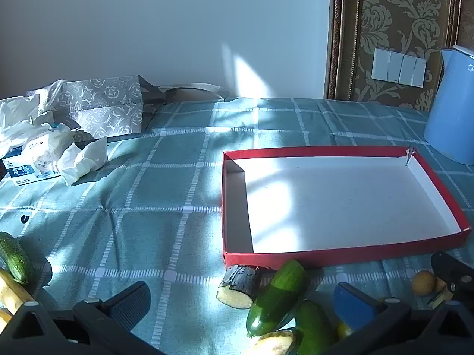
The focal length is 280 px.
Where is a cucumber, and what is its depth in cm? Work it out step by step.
Pixel: (279, 296)
Endpoints: (261, 290), (289, 311)
Size in pixels = sqrt((289 - 261)^2 + (311 - 290)^2) = 35 px
Actual size ≈ 3.1 cm
Distance = focal length * actual size / size in pixels = 280 * 3.1 / 35 = 24.8 cm
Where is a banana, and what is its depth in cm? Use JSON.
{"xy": [9, 291], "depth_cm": 22.3}
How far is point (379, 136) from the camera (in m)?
0.49
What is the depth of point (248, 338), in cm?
23.5
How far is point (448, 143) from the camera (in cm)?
43.9
